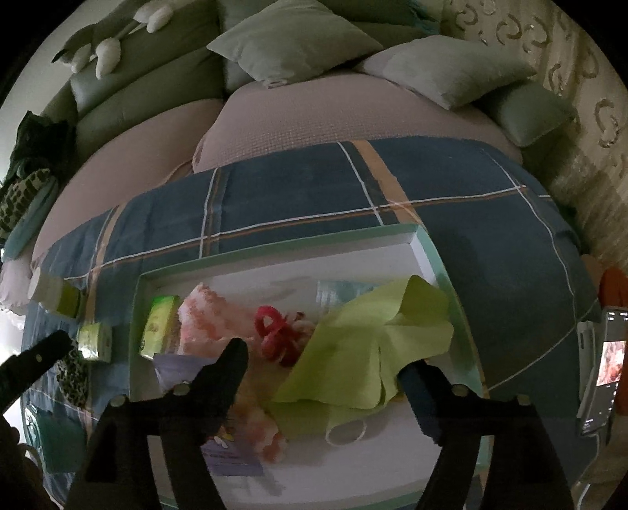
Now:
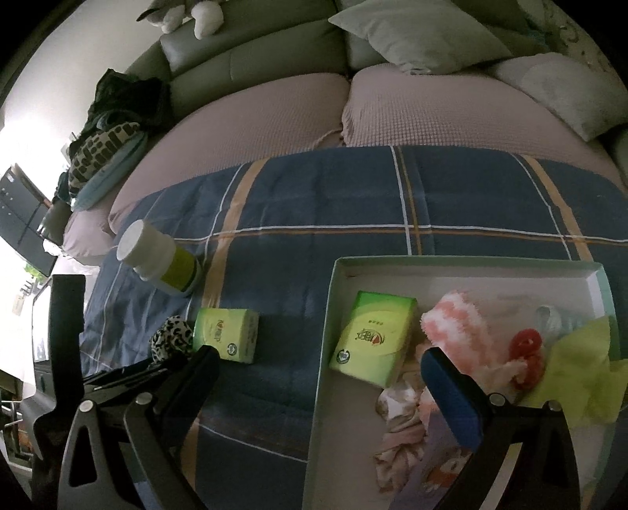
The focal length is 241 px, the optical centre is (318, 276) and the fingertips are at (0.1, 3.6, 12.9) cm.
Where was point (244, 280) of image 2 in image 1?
[105, 302]
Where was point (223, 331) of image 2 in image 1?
[90, 340]
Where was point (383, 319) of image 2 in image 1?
[159, 314]
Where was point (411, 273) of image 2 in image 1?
[195, 277]
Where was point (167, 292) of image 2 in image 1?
[66, 321]
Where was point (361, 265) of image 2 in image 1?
[157, 278]
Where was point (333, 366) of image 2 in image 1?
[138, 353]
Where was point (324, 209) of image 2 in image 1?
[150, 238]
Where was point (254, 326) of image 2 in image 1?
[107, 335]
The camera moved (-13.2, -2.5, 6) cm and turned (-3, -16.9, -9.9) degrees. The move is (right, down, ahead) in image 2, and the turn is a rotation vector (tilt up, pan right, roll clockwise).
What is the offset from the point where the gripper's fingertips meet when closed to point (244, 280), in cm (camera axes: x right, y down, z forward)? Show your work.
In image 1: (105, 302)
Lens distortion: too large to triangulate
Estimated depth ≈ 23.8 cm
Right of the camera ≈ -7.5 cm
Down from the camera ≈ 0.4 cm
Offset = (right, down, depth) - fingertips = (-7.5, 0.4, 23.8) - (0.1, 3.6, 12.9) = (-7.6, -3.2, 10.9) cm
Between the fingers? no
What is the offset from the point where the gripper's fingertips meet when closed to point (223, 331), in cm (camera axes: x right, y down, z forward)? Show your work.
In image 1: (90, 340)
Lens distortion: too large to triangulate
Estimated depth ≈ 19.5 cm
Right of the camera ≈ -8.3 cm
Down from the camera ≈ 4.8 cm
Offset = (right, down, depth) - fingertips = (-8.3, 4.8, 19.5) - (0.1, 3.6, 12.9) = (-8.4, 1.2, 6.6) cm
Between the fingers? no
